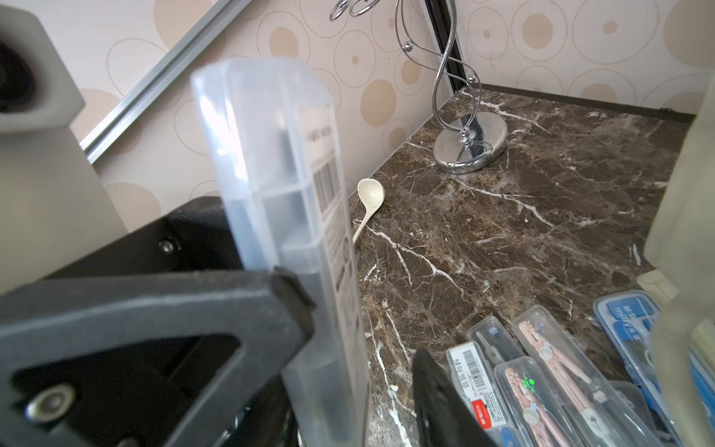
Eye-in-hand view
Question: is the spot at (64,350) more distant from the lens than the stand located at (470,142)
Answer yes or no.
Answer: no

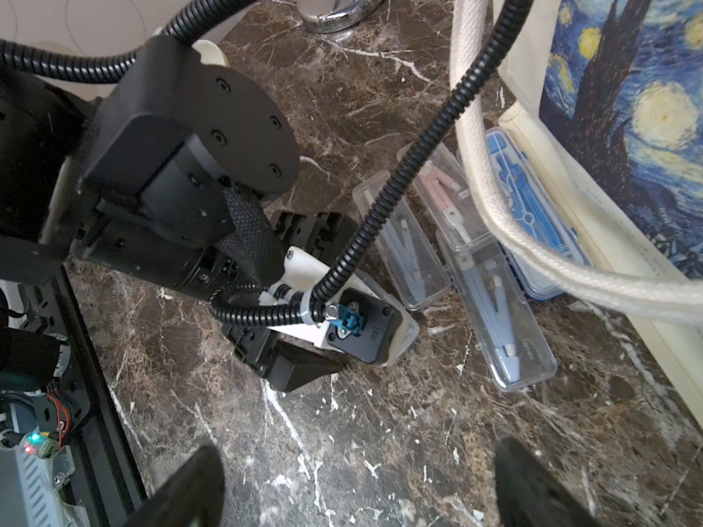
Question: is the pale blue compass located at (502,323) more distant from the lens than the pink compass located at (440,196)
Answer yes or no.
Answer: no

